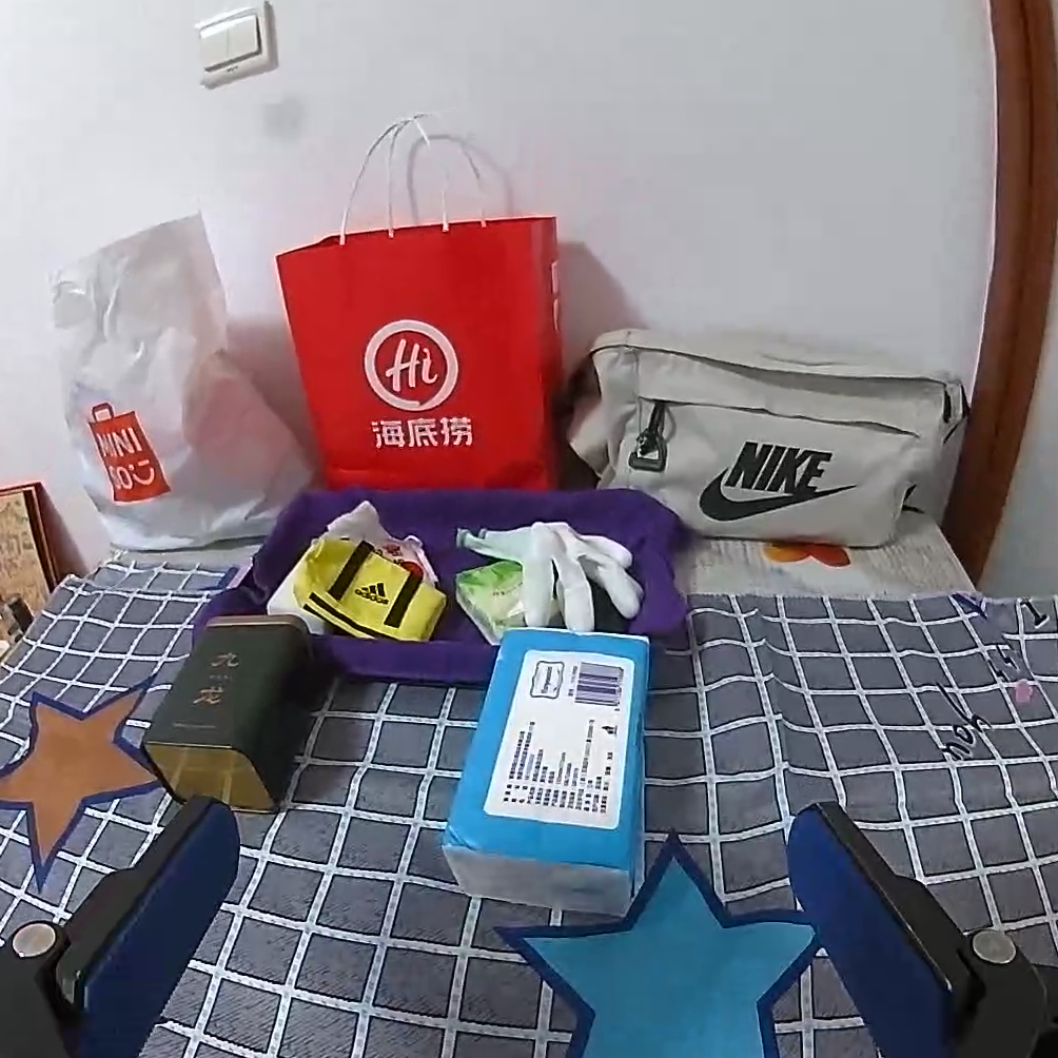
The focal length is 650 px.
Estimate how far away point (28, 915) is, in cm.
29.4
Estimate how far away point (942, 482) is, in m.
0.647
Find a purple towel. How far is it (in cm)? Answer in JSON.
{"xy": [649, 543], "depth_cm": 51.3}
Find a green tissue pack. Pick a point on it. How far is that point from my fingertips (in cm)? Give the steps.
Where the fingertips would meet: pixel (521, 796), depth ~ 12.9 cm
Green tissue pack: pixel (490, 594), depth ~ 47.3 cm
Forward = object depth - fingertip depth = 47.3 - 12.9 = 34.4 cm
Right of the fingertips ~ -2.0 cm
Down from the fingertips ~ -5.3 cm
Distance = sqrt(forward**2 + right**2 + down**2) = sqrt(34.4**2 + (-2.0)**2 + (-5.3)**2) = 34.9 cm
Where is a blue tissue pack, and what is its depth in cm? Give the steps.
Position in the image: (564, 755)
Edges: (464, 759), (644, 777)
Span in pixels = sqrt((644 - 464)**2 + (777 - 759)**2) = 181 px
Physical span ~ 9.1 cm
Depth = focal length * physical span / span in pixels = 650 * 9.1 / 181 = 32.7 cm
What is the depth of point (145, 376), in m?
0.472
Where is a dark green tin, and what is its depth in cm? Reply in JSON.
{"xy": [228, 711], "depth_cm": 35.1}
